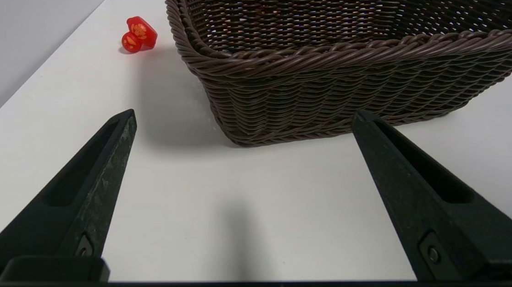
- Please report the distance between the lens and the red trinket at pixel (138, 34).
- 18.1in
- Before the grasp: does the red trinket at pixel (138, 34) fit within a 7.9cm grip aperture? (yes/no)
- yes
